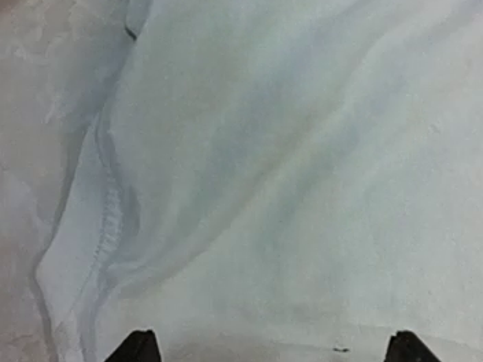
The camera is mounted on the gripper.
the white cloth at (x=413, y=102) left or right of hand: Right.
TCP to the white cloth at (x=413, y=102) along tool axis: 12.3cm.
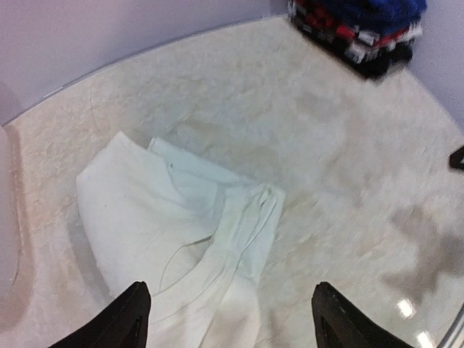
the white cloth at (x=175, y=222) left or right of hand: Left.
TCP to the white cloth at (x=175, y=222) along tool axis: 14.0cm.
